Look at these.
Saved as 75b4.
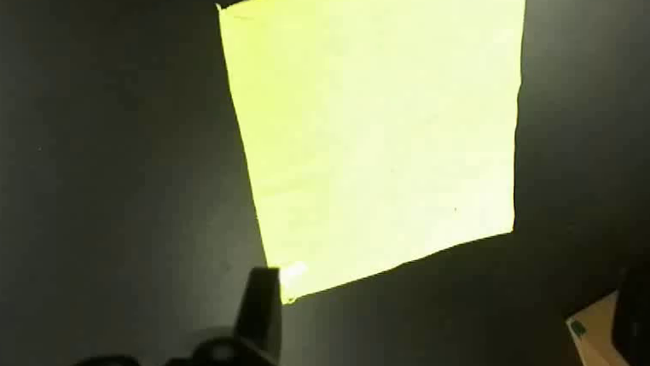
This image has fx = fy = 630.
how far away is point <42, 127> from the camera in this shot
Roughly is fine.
roughly 0.60 m

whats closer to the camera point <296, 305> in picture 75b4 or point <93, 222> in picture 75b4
point <93, 222> in picture 75b4

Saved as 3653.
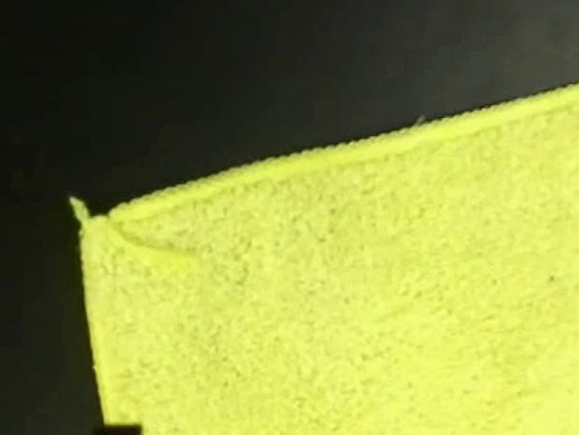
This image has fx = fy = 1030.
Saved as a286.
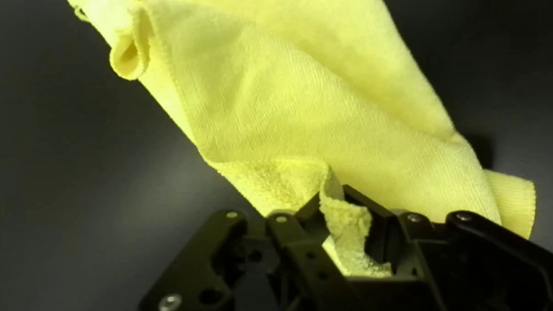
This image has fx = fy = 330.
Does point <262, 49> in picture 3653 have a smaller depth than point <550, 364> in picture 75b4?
yep

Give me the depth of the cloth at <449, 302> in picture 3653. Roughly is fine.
roughly 0.29 m

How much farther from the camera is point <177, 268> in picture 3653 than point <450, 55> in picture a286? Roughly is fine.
0.07 m

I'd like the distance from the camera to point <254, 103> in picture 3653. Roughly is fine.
roughly 0.27 m

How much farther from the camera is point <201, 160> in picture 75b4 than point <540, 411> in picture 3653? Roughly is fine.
0.35 m

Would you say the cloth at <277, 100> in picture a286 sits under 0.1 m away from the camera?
nope

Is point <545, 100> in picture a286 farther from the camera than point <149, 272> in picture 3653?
nope

